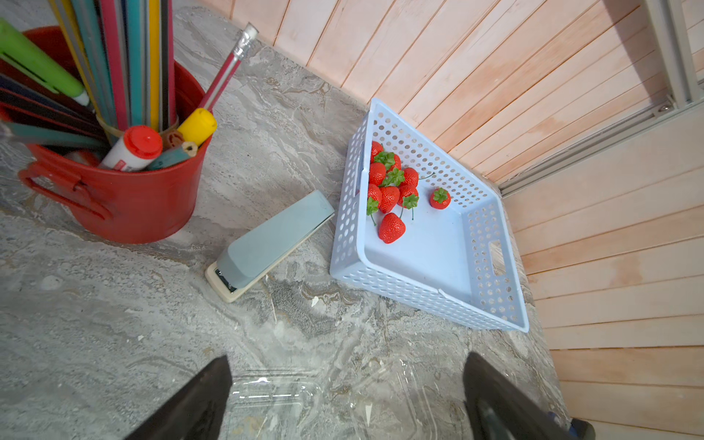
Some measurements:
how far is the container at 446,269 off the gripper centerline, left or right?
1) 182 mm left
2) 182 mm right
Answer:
2
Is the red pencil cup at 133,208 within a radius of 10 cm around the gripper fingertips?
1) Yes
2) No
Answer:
2
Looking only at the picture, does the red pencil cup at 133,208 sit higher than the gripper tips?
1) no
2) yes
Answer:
2
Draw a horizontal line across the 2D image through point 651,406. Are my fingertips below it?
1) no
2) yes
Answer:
1
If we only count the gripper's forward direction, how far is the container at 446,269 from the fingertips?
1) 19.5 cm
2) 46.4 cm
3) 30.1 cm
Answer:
3
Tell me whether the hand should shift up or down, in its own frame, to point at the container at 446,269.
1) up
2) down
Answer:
2
